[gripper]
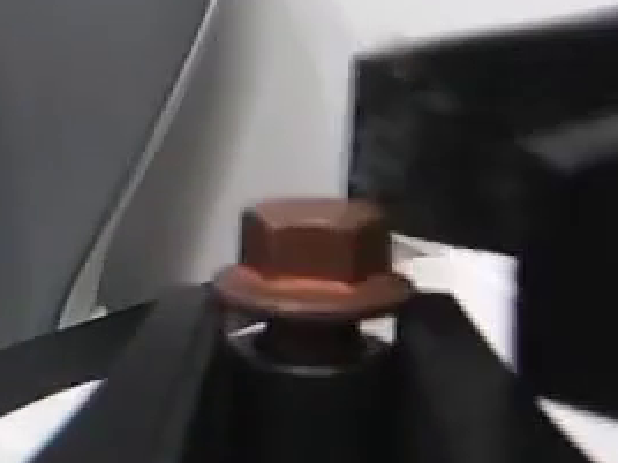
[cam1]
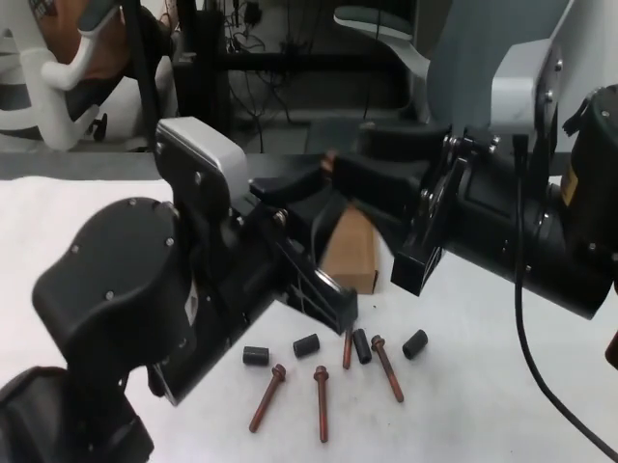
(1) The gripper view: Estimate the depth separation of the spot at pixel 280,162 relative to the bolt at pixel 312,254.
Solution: 848 mm
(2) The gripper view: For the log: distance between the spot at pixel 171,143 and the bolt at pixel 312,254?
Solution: 944 mm
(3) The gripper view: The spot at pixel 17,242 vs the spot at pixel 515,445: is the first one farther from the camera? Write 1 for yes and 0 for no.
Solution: 1
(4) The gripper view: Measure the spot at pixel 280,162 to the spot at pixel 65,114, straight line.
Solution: 184 mm
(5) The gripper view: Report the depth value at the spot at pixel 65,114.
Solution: 942 mm
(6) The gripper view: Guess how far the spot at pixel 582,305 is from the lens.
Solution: 90 mm
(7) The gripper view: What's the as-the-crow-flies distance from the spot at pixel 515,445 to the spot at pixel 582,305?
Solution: 12 mm
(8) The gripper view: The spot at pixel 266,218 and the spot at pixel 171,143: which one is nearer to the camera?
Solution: The spot at pixel 266,218
